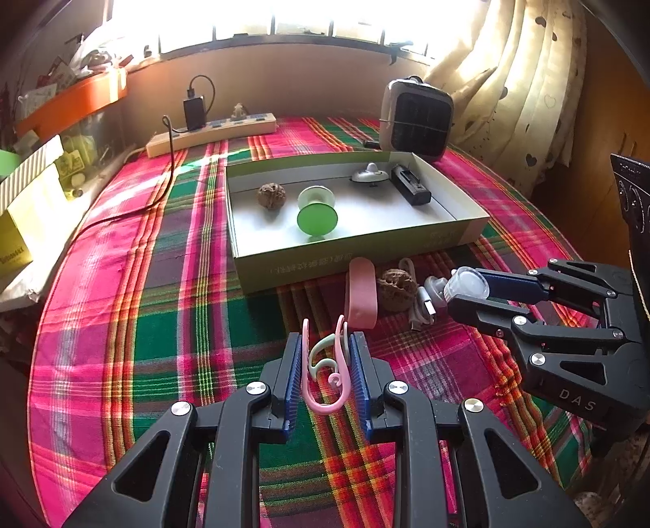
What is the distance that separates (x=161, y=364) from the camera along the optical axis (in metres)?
0.130

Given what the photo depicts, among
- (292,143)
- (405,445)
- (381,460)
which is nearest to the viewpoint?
(405,445)

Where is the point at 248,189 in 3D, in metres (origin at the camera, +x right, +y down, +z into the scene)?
(-0.084, -0.096, 0.256)

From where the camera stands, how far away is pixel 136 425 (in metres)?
0.100

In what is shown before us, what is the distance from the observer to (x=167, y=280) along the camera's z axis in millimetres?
173

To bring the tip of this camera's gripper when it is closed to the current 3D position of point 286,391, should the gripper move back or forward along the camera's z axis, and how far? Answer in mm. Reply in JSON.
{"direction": "back", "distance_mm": 53}

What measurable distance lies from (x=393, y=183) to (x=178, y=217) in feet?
0.832

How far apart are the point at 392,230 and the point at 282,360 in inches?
4.66

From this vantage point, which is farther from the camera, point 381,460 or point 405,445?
point 381,460

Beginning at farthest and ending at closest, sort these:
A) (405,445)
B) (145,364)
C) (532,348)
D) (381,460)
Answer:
(145,364), (381,460), (532,348), (405,445)

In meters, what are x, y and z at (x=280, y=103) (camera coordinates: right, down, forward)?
(-0.108, -0.416, 0.494)

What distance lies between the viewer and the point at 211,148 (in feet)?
1.165

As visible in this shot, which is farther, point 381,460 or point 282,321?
point 282,321

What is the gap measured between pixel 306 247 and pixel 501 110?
2.763ft

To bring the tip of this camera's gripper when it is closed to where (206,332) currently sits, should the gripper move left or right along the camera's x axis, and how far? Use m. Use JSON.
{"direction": "left", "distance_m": 0.078}

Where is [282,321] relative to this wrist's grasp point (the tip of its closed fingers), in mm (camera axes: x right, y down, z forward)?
(-28, -5, 31)

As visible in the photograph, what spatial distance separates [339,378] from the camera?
106 millimetres

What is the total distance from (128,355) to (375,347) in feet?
0.560

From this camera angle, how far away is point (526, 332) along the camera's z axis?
0.088 metres

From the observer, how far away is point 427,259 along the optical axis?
21.0cm

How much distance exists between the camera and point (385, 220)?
0.783 feet

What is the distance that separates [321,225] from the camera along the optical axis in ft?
0.667

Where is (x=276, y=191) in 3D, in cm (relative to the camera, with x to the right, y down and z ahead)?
(-4.5, -7.7, 21.8)

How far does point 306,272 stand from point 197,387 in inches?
4.14

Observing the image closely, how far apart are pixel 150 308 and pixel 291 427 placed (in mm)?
149

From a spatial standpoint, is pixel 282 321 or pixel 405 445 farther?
pixel 282 321

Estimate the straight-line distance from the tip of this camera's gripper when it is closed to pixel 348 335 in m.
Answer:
0.031
